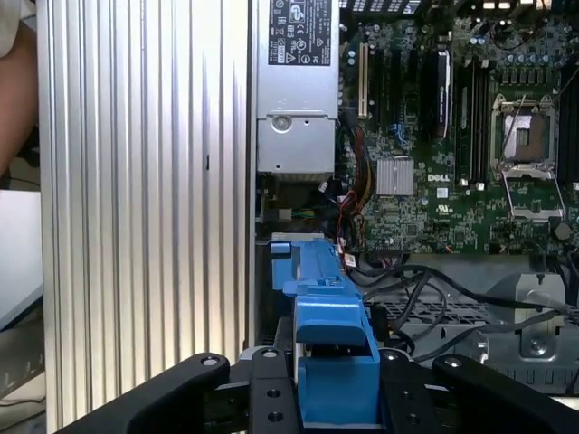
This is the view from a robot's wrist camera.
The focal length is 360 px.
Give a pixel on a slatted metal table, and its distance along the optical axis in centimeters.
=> (135, 181), 45 cm
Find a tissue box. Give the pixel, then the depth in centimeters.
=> This image doesn't seem to have a tissue box in it.
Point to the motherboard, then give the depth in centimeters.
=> (434, 181), 43 cm
